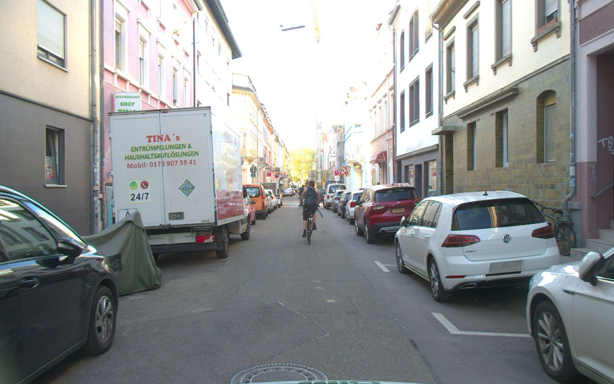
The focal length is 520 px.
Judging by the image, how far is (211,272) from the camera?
1002 centimetres

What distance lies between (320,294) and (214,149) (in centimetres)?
458

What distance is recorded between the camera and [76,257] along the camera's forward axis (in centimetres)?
433

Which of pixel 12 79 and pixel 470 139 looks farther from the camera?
pixel 470 139

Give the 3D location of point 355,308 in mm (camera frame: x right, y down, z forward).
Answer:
(559, 1487, 6720)

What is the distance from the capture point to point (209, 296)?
7.69m

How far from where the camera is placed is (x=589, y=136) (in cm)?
1052

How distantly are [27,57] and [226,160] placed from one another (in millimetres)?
4877

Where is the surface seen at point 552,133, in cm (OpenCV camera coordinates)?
(582, -127, 1251)

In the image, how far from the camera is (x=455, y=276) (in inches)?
275

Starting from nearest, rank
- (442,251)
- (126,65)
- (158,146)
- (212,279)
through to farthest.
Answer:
1. (442,251)
2. (212,279)
3. (158,146)
4. (126,65)

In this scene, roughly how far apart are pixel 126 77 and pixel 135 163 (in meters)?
7.84

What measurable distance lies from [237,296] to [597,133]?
795cm

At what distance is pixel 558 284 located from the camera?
433 cm

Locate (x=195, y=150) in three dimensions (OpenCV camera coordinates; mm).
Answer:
(-2441, -758, 10804)

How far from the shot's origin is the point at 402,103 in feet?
100.0

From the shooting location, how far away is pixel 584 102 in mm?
10676

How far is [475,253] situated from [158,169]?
6.73m

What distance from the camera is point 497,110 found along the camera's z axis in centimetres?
1543

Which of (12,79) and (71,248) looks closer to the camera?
(71,248)

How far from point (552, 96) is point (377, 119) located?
2811 centimetres

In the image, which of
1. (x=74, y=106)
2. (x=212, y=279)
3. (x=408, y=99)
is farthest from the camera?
(x=408, y=99)

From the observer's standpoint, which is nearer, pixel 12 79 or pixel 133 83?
pixel 12 79
